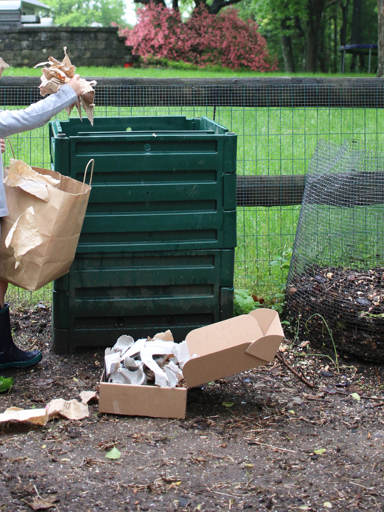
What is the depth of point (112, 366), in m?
2.76
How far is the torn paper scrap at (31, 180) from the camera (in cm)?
280.5
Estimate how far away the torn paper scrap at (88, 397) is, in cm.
274.6
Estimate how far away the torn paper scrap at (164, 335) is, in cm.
303.5
